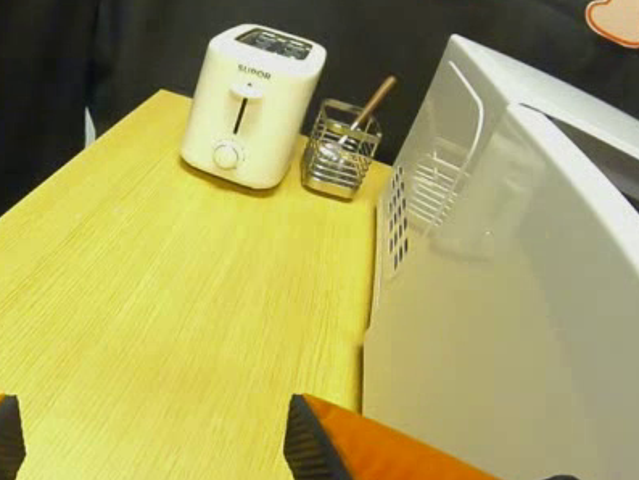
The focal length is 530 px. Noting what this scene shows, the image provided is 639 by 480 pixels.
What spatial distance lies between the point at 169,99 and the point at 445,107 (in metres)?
0.439

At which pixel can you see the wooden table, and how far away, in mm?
(127,351), 327 mm

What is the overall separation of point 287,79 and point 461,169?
0.223m

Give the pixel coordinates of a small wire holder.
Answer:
[340, 147]

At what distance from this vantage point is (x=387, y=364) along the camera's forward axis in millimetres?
358

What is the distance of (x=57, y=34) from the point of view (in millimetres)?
583

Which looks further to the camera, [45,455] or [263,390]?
[263,390]

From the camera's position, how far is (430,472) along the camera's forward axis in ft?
0.363

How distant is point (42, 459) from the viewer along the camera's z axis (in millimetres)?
235

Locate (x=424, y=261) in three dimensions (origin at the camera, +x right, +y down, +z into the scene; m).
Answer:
(0.076, 0.019, 0.368)

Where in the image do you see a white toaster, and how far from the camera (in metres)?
(251, 105), 0.506 metres

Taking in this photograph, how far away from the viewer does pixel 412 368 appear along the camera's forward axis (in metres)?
0.316

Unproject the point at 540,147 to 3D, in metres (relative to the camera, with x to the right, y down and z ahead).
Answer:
(0.121, -0.050, 0.255)

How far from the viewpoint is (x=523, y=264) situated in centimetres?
24.0

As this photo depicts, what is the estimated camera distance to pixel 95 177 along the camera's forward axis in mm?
474

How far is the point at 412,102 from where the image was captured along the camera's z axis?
0.734m

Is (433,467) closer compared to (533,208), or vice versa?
(433,467)

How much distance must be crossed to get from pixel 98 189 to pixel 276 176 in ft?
0.651

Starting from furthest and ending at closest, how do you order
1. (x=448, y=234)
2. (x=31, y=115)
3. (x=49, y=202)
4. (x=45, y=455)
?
(x=31, y=115) > (x=49, y=202) > (x=448, y=234) > (x=45, y=455)

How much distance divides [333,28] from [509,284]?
0.587 m
